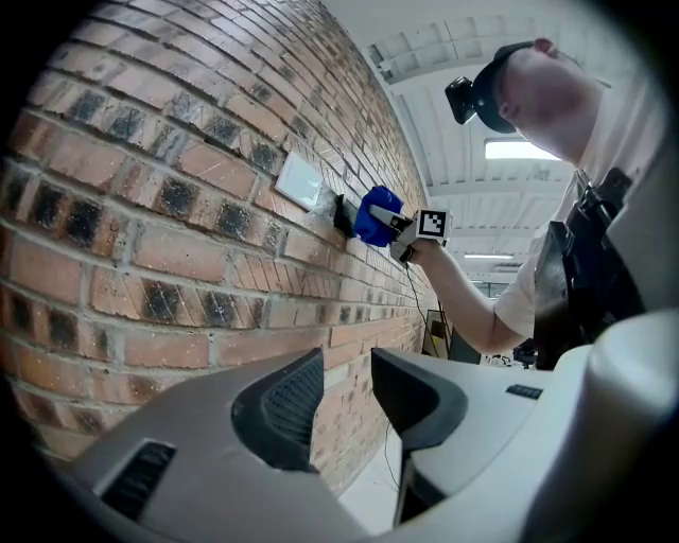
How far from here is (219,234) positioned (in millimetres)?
180

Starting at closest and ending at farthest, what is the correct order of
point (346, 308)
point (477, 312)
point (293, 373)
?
point (293, 373), point (477, 312), point (346, 308)

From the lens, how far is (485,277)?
12.351ft

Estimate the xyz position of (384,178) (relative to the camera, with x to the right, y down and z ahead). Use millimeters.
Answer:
(188, -395, 618)

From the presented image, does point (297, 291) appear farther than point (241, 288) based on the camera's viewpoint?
Yes

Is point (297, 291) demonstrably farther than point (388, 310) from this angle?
No

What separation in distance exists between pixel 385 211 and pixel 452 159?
197.4 cm

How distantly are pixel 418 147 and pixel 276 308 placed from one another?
6.820 feet

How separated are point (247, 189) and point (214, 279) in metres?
0.138

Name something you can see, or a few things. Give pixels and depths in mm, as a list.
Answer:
- cloth (372, 233): 382 mm

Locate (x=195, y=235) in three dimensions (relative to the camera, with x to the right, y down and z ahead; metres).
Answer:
(-0.179, -0.043, 0.156)

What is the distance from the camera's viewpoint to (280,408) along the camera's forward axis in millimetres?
61

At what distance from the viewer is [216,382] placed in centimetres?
5.6

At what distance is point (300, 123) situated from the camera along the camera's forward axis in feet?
0.862

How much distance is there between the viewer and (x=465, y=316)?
293mm

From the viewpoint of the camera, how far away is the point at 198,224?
0.518 ft

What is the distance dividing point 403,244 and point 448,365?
1.017 feet

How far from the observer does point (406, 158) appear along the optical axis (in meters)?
0.935
